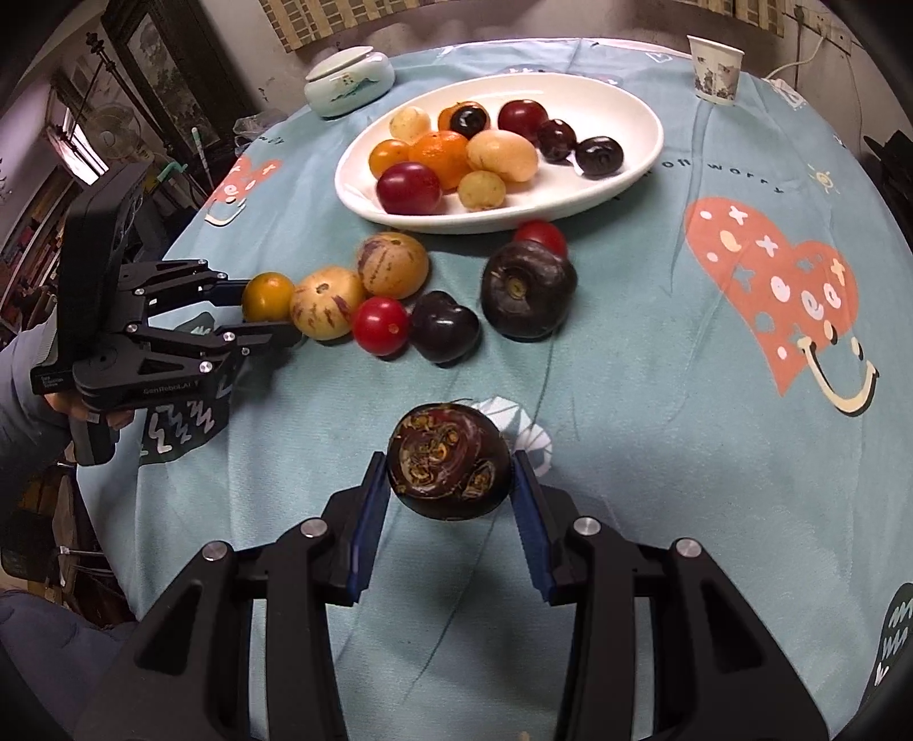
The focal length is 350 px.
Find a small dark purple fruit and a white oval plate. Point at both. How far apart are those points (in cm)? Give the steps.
Small dark purple fruit: at (448, 456), depth ≈ 10.4 cm
White oval plate: at (597, 109), depth ≈ 21.9 cm
Gap across the image ≈ 28.3 cm
Depth gap = 21.9 - 10.4 = 11.5 cm
Distance = sqrt(gap across the image^2 + depth gap^2) = sqrt(28.3^2 + 11.5^2) = 30.5 cm
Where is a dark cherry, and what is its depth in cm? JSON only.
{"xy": [600, 155], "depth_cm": 17.4}
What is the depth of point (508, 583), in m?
0.12
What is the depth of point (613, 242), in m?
0.18
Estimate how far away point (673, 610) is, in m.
0.05
